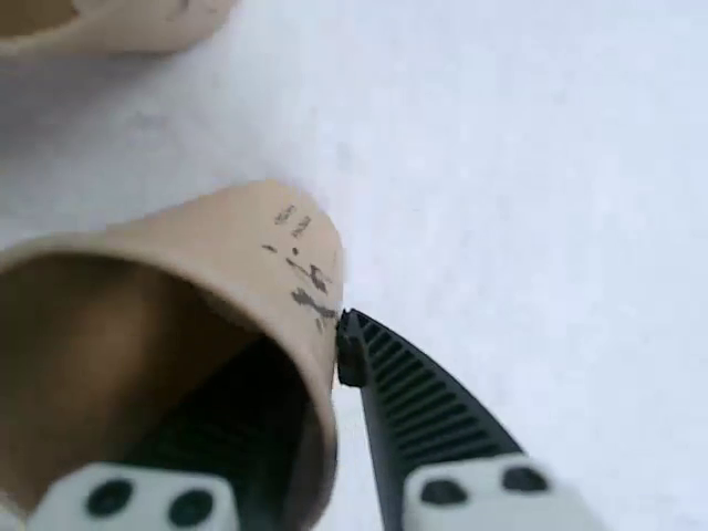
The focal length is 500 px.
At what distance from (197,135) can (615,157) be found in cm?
13.8

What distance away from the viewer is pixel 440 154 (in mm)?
165

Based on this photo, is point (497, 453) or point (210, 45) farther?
point (210, 45)

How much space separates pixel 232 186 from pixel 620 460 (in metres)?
0.19

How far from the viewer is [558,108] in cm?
16.4

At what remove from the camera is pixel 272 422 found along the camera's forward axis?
3.87 inches

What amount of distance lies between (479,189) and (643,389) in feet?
0.35

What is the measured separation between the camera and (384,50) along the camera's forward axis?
0.15 metres

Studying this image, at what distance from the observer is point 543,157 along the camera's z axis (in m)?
0.17

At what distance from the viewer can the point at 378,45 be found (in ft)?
0.51

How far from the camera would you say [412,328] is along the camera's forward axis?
0.598 feet

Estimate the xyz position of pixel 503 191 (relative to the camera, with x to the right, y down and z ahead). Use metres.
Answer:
(0.053, -0.022, 0.170)

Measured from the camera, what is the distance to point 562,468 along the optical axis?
0.20m

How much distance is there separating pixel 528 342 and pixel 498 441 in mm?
105

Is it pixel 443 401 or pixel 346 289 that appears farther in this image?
pixel 346 289

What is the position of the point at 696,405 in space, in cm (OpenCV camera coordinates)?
(13.8, 5.8, 19.9)

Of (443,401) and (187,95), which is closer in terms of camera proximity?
(443,401)

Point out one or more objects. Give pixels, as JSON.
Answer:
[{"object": "brown paper cup", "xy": [188, 299]}]
